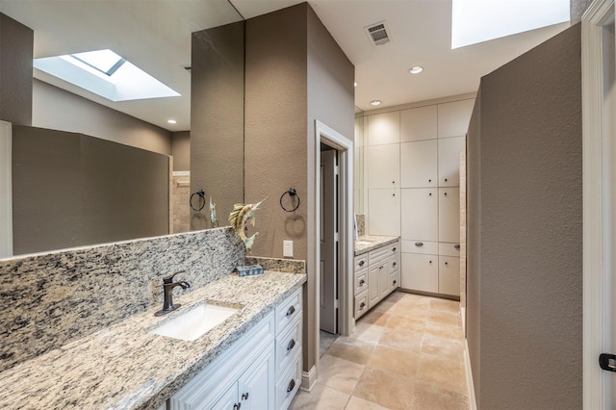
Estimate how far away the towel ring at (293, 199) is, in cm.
196.9
